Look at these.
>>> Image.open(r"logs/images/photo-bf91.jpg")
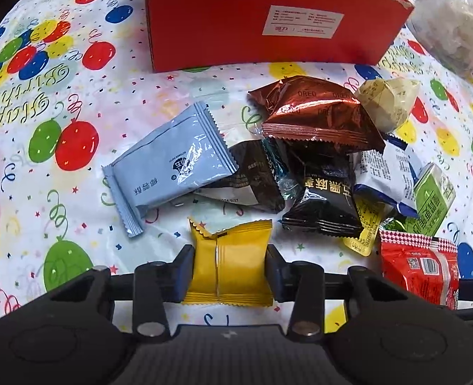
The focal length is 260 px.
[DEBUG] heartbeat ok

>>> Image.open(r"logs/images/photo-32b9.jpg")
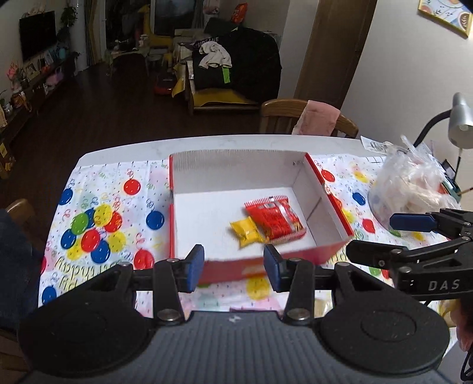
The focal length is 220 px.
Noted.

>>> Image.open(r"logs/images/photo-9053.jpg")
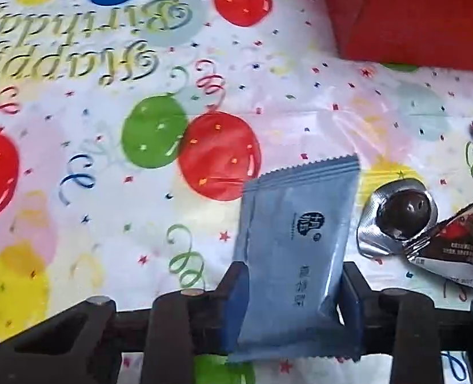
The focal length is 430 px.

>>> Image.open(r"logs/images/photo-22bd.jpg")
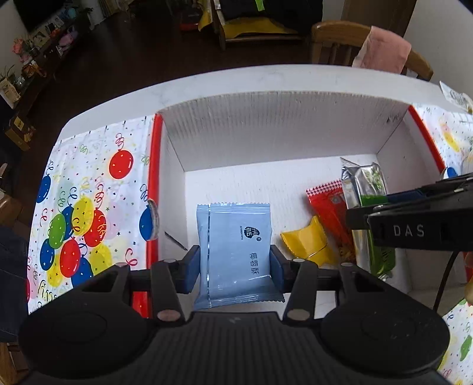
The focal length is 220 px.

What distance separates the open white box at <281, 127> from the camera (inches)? 8.7
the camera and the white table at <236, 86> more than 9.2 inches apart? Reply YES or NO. YES
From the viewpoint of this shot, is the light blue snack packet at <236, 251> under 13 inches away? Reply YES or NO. YES
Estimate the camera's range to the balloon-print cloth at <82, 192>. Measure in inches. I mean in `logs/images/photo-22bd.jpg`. 10.8
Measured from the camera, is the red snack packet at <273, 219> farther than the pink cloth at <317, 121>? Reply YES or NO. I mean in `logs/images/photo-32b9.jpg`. NO
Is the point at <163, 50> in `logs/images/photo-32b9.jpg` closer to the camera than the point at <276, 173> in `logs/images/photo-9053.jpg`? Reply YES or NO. NO
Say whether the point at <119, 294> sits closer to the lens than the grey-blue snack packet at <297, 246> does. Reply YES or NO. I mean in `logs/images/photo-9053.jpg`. NO
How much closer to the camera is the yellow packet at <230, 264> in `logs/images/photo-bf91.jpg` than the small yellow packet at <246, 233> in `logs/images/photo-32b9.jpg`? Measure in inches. 9.9
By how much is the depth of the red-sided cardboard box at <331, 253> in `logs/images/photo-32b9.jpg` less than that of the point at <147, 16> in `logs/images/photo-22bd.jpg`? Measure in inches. 74.0
